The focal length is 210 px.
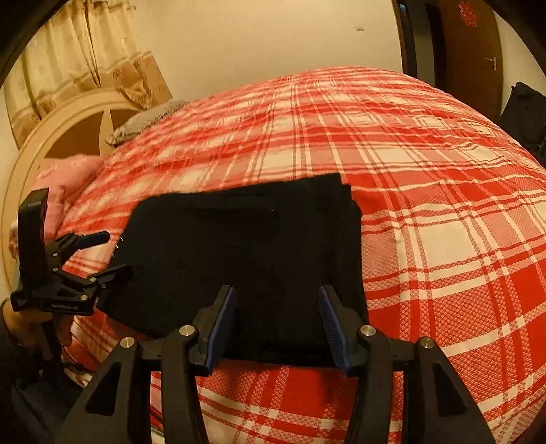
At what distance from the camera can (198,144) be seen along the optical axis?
0.458 m

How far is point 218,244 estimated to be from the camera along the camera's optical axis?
17.2cm

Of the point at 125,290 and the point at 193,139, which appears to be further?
the point at 193,139

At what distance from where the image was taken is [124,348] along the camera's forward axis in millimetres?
56

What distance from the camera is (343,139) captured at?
11.70 inches

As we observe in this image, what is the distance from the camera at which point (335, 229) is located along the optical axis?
14.9 centimetres

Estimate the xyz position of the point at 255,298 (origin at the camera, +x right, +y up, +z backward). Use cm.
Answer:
(-1.4, -4.3, -13.6)

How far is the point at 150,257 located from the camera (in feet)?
0.612

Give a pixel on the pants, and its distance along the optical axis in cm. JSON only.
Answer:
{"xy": [246, 246], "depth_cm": 16.3}

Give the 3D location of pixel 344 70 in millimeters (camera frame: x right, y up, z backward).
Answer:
(424, 1011, -940)

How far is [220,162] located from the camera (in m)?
0.351

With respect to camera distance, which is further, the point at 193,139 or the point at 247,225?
the point at 193,139

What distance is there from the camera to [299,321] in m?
0.120

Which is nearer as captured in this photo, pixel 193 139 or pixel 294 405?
pixel 294 405

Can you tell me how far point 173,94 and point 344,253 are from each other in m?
2.272

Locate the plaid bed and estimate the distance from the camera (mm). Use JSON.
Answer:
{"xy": [426, 164], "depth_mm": 209}

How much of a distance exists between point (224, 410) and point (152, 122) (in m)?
1.491

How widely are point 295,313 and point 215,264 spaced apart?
7.5 centimetres

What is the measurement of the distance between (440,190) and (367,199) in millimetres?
84
